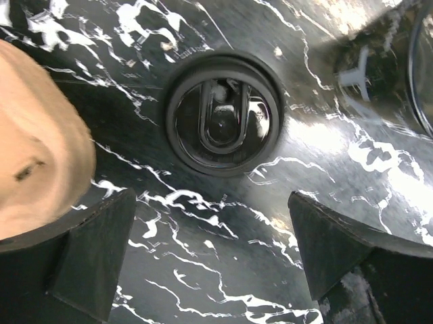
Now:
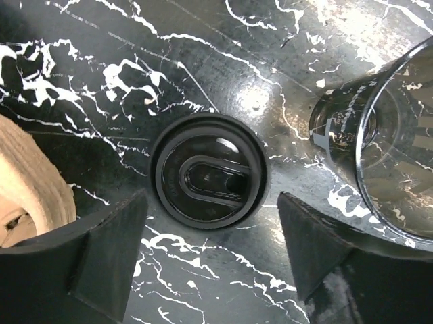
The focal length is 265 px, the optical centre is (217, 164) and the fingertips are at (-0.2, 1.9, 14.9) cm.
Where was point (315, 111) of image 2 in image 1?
[339, 58]
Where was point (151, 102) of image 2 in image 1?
[170, 47]
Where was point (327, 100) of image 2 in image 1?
[350, 45]
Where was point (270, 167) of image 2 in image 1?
[289, 117]
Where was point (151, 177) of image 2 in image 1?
[164, 128]
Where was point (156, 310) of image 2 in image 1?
[172, 273]
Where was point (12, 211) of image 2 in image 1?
[23, 161]
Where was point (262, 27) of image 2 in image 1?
out of view
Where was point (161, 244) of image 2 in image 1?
[178, 201]
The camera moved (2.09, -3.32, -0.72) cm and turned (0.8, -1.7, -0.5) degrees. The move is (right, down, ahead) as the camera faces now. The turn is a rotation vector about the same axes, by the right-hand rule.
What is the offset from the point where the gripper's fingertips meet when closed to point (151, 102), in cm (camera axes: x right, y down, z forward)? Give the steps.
Same point in image 1: (170, 47)
Lens distortion: small
Without the rotation = (170, 47) rotated by (-0.8, 1.7, 0.5) degrees = (179, 52)
Shift in y = 52 - 102 = -50 px
Pixels from centre = 52 - 164 = -112 px
Depth = (focal length * move down - pixels from centre * move ahead) / shift = (265 * (-3.32) - (-112) * (-0.72)) / (-50) = (-879.8 - 80.64) / (-50) = -960.44 / (-50) = 19.2 cm
Right of the camera = (x - centre x) * depth / focal length = (151 - 217) * 19.2 / 265 = -4.8 cm
Down from the camera = (y - centre y) * depth / focal length = (102 - 164) * 19.2 / 265 = -4.5 cm
From the fingertips = (right, down, depth) - fingertips = (-4.8, -4.5, 19.2) - (-0.2, 1.9, 14.9) = (-4.6, -6.4, 4.3) cm
Between the fingers? no
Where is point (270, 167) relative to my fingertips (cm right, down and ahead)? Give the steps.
Same point in image 1: (289, 117)
Lens distortion: small
Without the rotation = (289, 117) rotated by (-0.8, 1.7, 0.5) degrees = (298, 121)
Shift in y = 121 - 167 = -46 px
Pixels from centre = 121 - 164 = -43 px
Depth = (focal length * move down - pixels from centre * move ahead) / shift = (265 * (-3.32) - (-43) * (-0.72)) / (-46) = (-879.8 - 30.96) / (-46) = -910.76 / (-46) = 19.8 cm
Right of the camera = (x - centre x) * depth / focal length = (270 - 217) * 19.8 / 265 = 4.0 cm
Down from the camera = (y - centre y) * depth / focal length = (167 - 164) * 19.8 / 265 = 0.2 cm
From the fingertips = (right, down, depth) - fingertips = (4.0, 0.2, 19.8) - (-0.2, 1.9, 14.9) = (4.2, -1.7, 4.9) cm
Between the fingers? no
